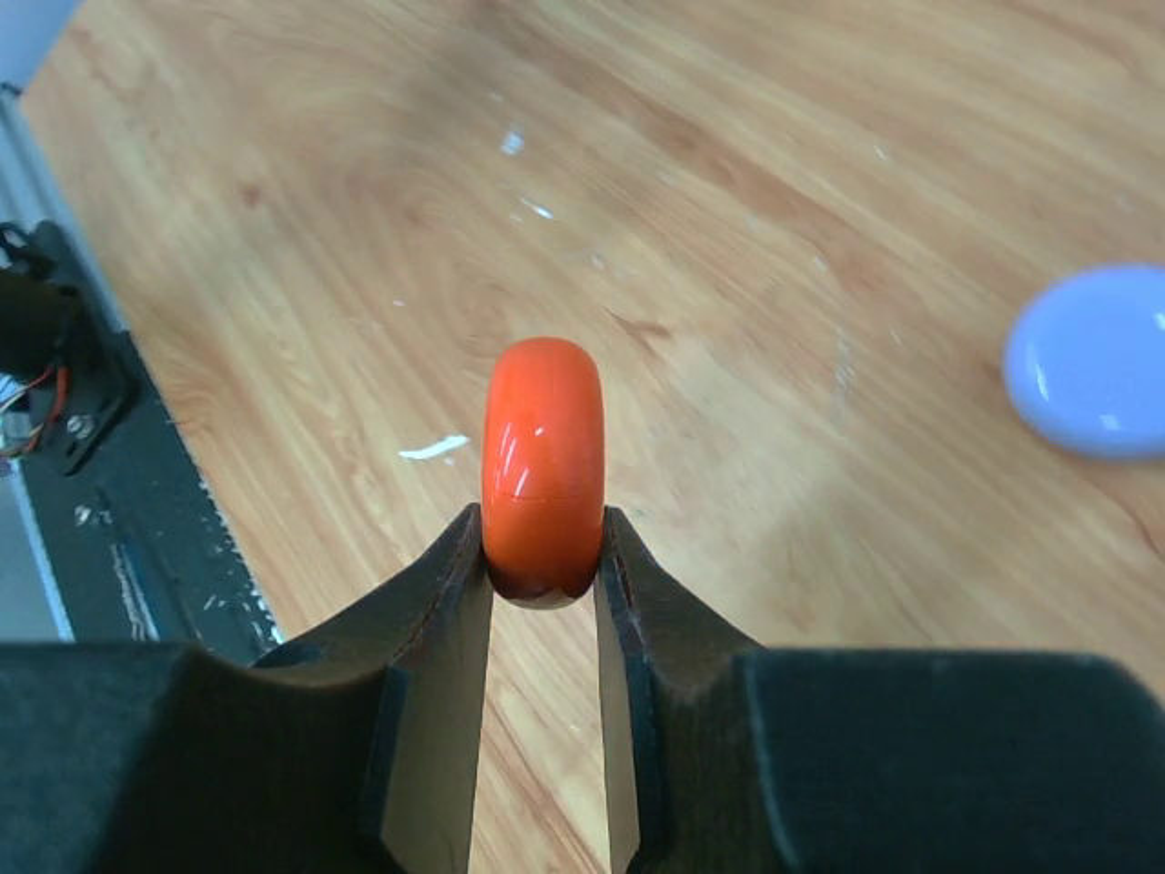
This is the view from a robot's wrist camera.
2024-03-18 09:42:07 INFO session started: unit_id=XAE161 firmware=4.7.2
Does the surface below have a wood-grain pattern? Yes, the surface shows a clear wood-grain pattern.
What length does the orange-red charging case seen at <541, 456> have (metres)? 0.044
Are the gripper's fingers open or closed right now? Closed around an object
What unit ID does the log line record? The log line records the unit ID XAE161.
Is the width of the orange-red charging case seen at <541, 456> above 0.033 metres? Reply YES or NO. NO
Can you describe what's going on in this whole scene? A dark two-fingered gripper holds a glossy orange-red rounded object above a wood-grain surface. A smooth bluish-lavender rounded object sits at the right edge, and the surface has some pale marks or scraps on it. On the left, past the edge of the wood, there is dark equipment with some thin wires.
